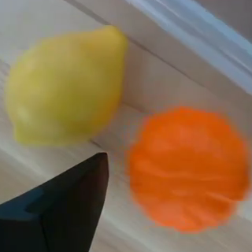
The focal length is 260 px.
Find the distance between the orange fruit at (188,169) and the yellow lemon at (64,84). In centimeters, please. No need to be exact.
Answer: 5cm
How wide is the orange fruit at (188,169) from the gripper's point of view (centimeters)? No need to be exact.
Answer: 5cm
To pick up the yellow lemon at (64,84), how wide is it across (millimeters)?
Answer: 48mm
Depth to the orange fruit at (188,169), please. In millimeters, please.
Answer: 92mm
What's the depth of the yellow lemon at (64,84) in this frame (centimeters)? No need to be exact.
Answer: 9cm
